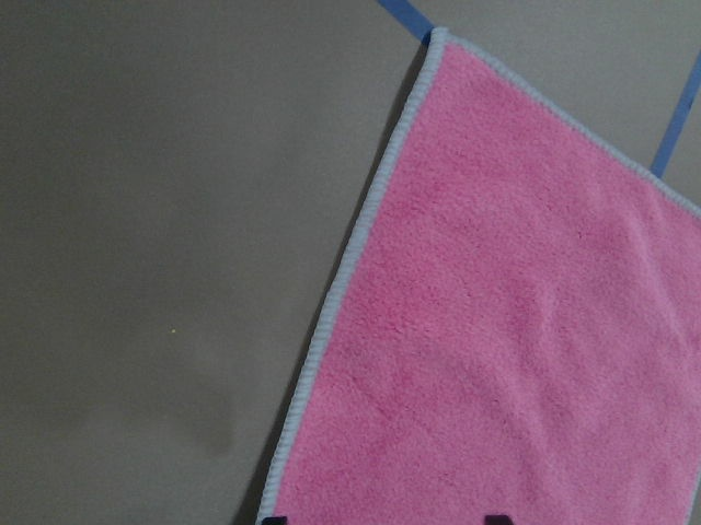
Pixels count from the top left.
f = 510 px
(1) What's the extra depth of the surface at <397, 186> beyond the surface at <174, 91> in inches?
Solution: 1.2in
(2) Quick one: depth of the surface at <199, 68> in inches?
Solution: 7.1in
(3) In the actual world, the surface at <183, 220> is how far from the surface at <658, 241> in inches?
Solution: 9.3in
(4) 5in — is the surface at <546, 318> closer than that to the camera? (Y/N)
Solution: N
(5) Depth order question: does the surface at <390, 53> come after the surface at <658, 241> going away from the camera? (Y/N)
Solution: N
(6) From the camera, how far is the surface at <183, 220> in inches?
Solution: 7.0in
